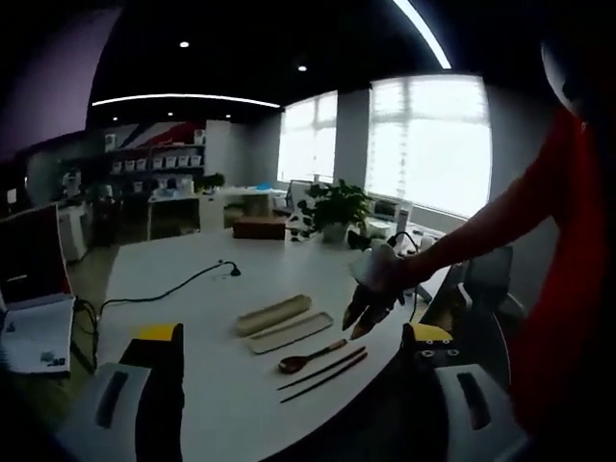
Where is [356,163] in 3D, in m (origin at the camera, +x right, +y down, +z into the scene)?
(0.881, -1.115, 3.043)

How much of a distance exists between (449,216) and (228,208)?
4483 millimetres

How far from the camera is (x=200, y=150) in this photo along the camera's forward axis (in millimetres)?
5047

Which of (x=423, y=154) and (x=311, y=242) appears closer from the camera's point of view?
(x=311, y=242)

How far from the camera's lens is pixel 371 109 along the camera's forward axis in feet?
8.693

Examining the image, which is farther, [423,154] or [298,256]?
[423,154]

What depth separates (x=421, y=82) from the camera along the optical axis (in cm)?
189.2

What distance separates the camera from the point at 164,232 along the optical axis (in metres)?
3.393

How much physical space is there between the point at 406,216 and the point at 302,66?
110.11 inches

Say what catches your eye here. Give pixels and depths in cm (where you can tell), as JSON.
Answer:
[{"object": "laptop screen", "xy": [34, 249]}, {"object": "storage boxes", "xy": [158, 163], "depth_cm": 435.6}]

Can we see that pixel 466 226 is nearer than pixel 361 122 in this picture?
Yes

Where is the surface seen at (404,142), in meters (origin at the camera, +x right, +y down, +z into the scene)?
(1.442, -1.256, 2.381)

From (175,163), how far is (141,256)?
16.912 ft

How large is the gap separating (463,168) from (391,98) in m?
1.499

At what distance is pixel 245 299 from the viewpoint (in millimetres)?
600

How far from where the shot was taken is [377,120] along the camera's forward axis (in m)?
2.644

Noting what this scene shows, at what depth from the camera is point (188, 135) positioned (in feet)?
15.627

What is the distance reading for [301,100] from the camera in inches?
152.60
